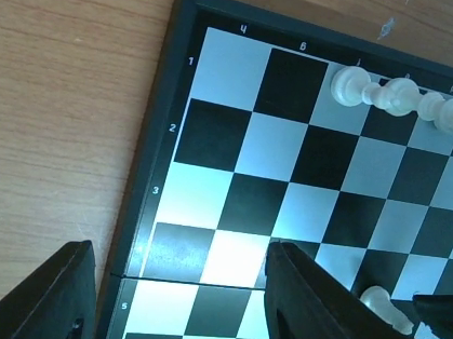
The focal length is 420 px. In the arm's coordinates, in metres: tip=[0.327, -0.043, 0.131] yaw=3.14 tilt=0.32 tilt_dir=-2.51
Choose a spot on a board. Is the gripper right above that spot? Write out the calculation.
Board: at (251, 161)
Spot straight below the gripper: (120, 128)
Offset right in the picture ≈ 0.061 m
Offset up in the picture ≈ -0.017 m
Picture right, in the arm's axes = (cos(yaw), sin(yaw)) = (cos(3.14), sin(3.14)) = (-1.000, 0.002)
Picture up, in the arm's axes = (-sin(yaw), cos(yaw)) = (-0.002, -1.000)
Move = offset right · picture right + offset up · picture up = 0.061 · (-1.000, 0.002) + (-0.017) · (-0.002, -1.000) = (-0.061, 0.017) m
New position = tip + move = (0.327, -0.043) + (-0.061, 0.017) = (0.266, -0.026) m
Distance to move = √((-0.061)² + 0.017²) = 0.063 m
Lined up (within 0.02 m)? 0.063 ≥ 0.02, so no
